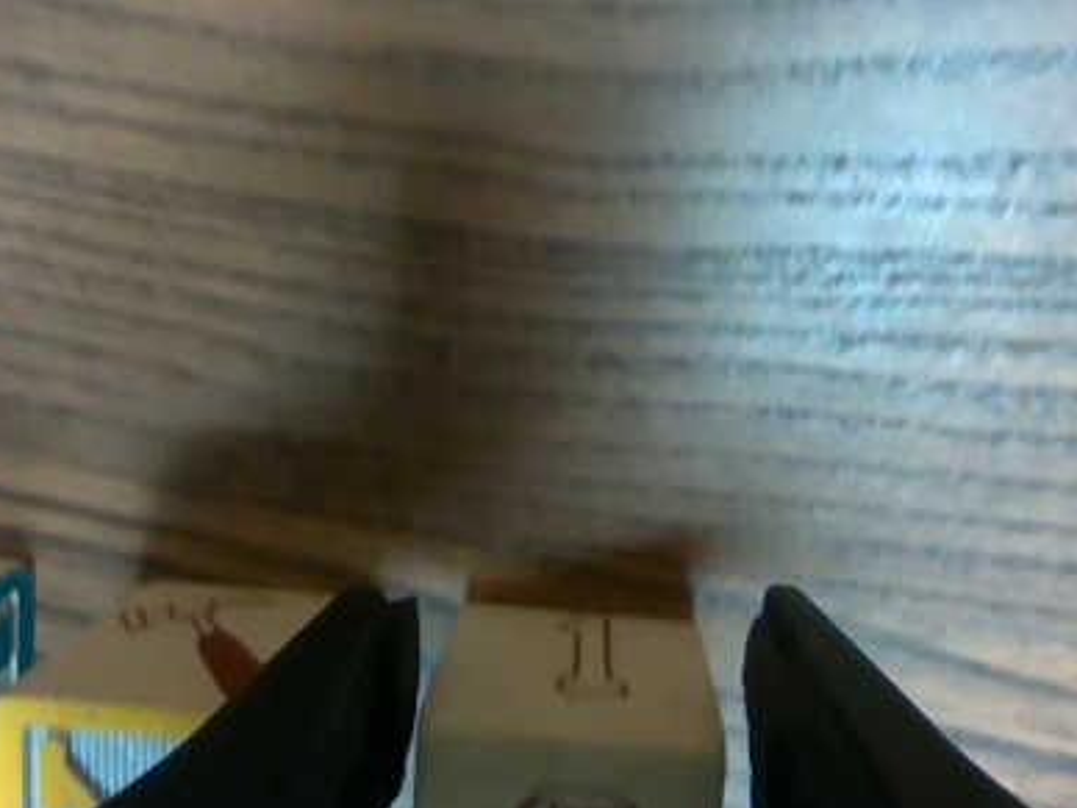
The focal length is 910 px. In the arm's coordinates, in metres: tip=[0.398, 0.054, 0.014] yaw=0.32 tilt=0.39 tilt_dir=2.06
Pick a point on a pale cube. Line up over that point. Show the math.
Pale cube: pixel (575, 731)
Where the gripper would land: (541, 635)
Error right in the image: about 0.004 m
Error up in the image: about -0.006 m
Image right, in the arm's axes = (cos(yaw), sin(yaw)) = (cos(0.32), sin(0.32)) = (0.949, 0.315)
Image up, in the arm's axes = (-sin(yaw), cos(yaw)) = (-0.315, 0.949)
Move = error right * image right + error up * image up = 0.004 * (0.949, 0.315) + (-0.006) * (-0.315, 0.949) = (0.006, -0.004) m
Target = tip + move = (0.398, 0.054) + (0.006, -0.004) = (0.404, 0.050) m
Length of the move = sqrt(0.006^2 + (-0.004)^2) = 0.007 m
Lined up before moving (within 0.02 m)? 0.007 < 0.02, so yes
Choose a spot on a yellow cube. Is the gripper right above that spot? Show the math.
Yellow cube: pixel (106, 709)
Where the gripper would land: (541, 635)
Error right in the image: about -0.043 m
Error up in the image: about -0.005 m
Image right, in the arm's axes = (cos(yaw), sin(yaw)) = (cos(0.32), sin(0.32)) = (0.949, 0.315)
Image up, in the arm's axes = (-sin(yaw), cos(yaw)) = (-0.315, 0.949)
Move = error right * image right + error up * image up = -0.043 * (0.949, 0.315) + (-0.005) * (-0.315, 0.949) = (-0.039, -0.018) m
Target = tip + move = (0.398, 0.054) + (-0.039, -0.018) = (0.359, 0.036) m
Length of the move = sqrt((-0.039)^2 + (-0.018)^2) = 0.043 m
Lined up (within 0.02 m)? 0.043 >= 0.02, so no
